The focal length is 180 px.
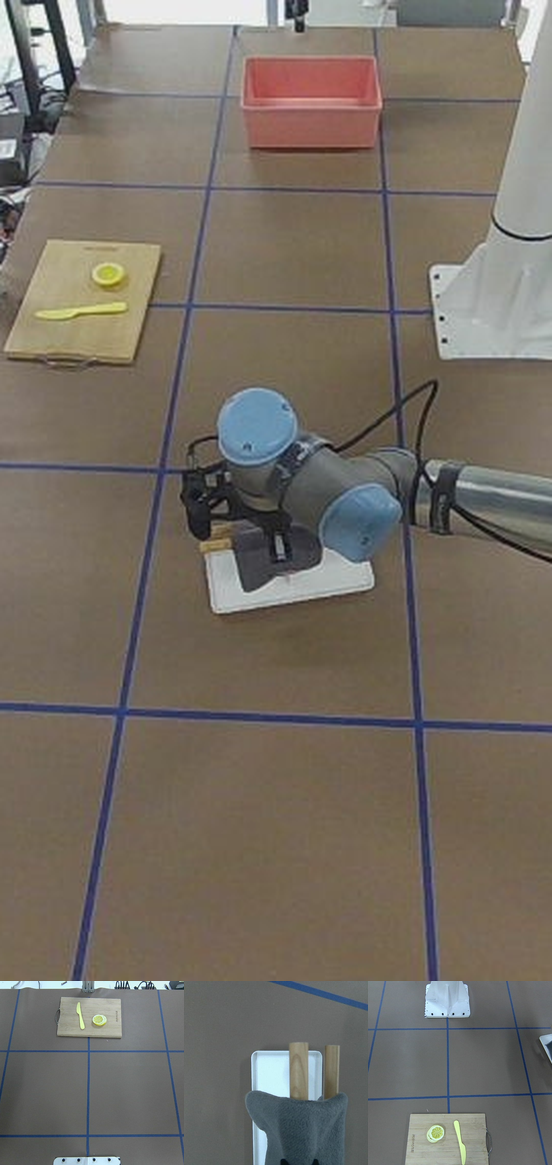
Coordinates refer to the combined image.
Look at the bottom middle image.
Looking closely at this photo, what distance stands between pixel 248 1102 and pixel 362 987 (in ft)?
0.861

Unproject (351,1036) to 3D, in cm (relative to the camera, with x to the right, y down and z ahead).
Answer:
(12.5, -6.0, 28.9)

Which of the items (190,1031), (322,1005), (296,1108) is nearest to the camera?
(296,1108)

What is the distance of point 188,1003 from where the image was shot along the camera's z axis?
0.829 ft

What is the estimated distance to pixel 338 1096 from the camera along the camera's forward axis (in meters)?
0.148

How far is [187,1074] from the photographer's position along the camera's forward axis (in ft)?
0.858

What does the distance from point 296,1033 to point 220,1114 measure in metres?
0.170

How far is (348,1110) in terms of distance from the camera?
30.2 cm

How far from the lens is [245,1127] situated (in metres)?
0.280

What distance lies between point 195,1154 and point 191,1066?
5.21 inches

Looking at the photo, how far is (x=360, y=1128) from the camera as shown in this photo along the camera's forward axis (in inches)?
12.14

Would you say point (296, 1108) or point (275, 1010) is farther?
point (275, 1010)

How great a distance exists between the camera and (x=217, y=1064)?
266mm

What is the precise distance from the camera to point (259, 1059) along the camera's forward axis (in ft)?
0.891

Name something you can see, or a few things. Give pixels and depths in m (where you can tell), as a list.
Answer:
- rods (299, 1069)
- cloth (298, 1126): 0.120 m

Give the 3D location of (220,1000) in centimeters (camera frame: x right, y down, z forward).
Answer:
(-7.8, -10.3, 25.8)

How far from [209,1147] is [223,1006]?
8.26 inches

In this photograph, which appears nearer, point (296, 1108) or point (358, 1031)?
point (296, 1108)
